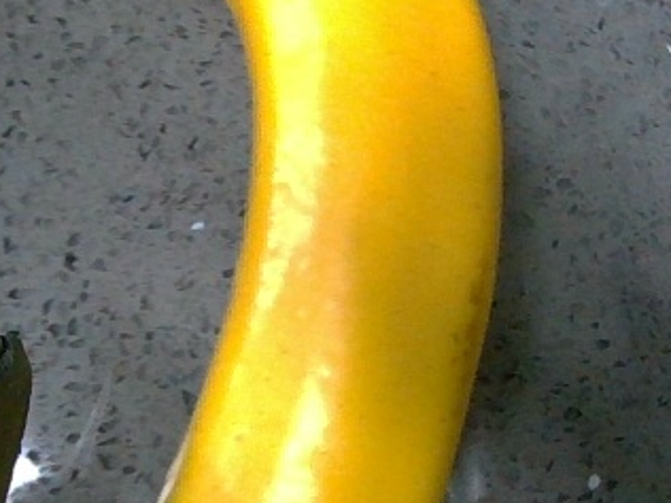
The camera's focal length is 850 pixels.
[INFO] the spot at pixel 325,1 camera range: 12 centimeters
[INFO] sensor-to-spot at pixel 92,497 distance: 14 centimeters
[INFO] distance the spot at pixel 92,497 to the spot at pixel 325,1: 9 centimeters
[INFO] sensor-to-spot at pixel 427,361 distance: 11 centimeters
